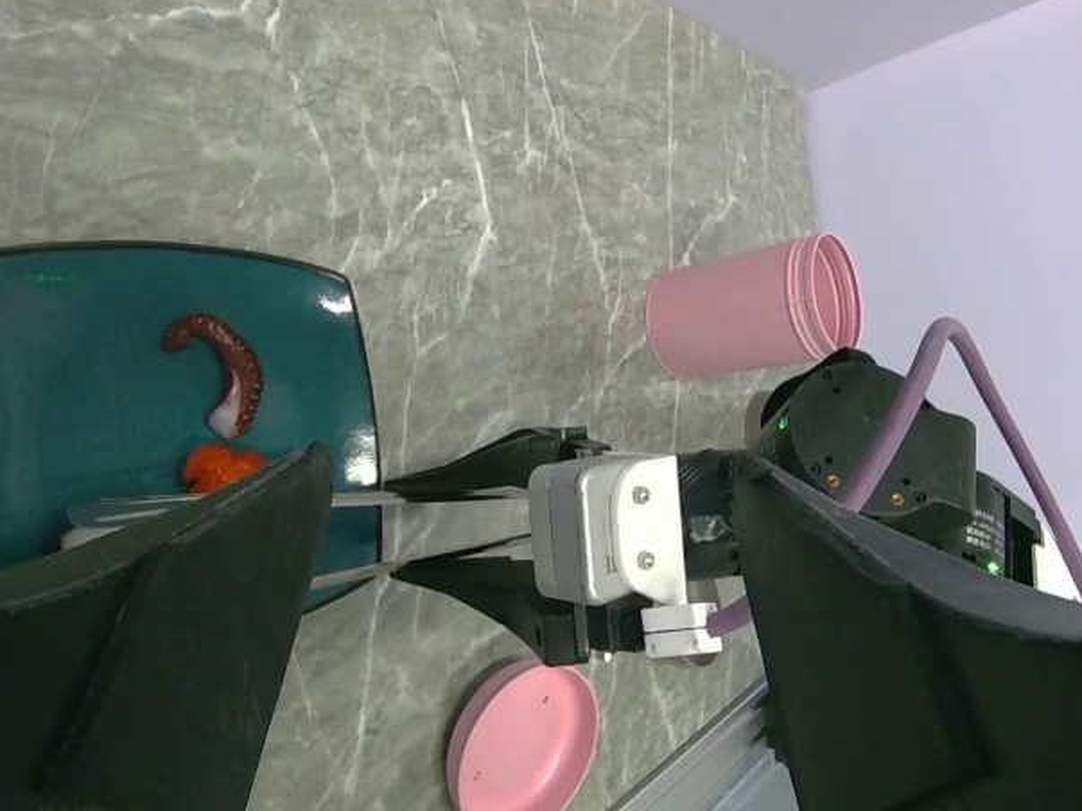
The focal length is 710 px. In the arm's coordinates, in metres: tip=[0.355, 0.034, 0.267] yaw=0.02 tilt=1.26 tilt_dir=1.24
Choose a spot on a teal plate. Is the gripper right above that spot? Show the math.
Teal plate: pixel (95, 411)
Where the gripper would land: (146, 502)
Error right in the image: about -0.028 m
Error up in the image: about 0.037 m
Image right, in the arm's axes = (cos(yaw), sin(yaw)) = (cos(0.02), sin(0.02)) = (1.000, 0.020)
Image up, in the arm's axes = (-sin(yaw), cos(yaw)) = (-0.020, 1.000)
Move = error right * image right + error up * image up = -0.028 * (1.000, 0.020) + 0.037 * (-0.020, 1.000) = (-0.029, 0.036) m
New position = tip + move = (0.355, 0.034) + (-0.029, 0.036) = (0.326, 0.070) m
Length of the move = sqrt((-0.029)^2 + 0.036^2) = 0.046 m
Lined up (within 0.02 m)? 0.046 >= 0.02, so no
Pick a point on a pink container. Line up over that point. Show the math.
Pink container: pixel (781, 304)
Where the gripper would land: (146, 502)
Error right in the image: about 0.392 m
Error up in the image: about 0.167 m
Image right, in the arm's axes = (cos(yaw), sin(yaw)) = (cos(0.02), sin(0.02)) = (1.000, 0.020)
Image up, in the arm's axes = (-sin(yaw), cos(yaw)) = (-0.020, 1.000)
Move = error right * image right + error up * image up = 0.392 * (1.000, 0.020) + 0.167 * (-0.020, 1.000) = (0.389, 0.175) m
New position = tip + move = (0.355, 0.034) + (0.389, 0.175) = (0.744, 0.209) m
Length of the move = sqrt(0.389^2 + 0.175^2) = 0.427 m
Lined up already (within 0.02 m)? 0.427 >= 0.02, so no
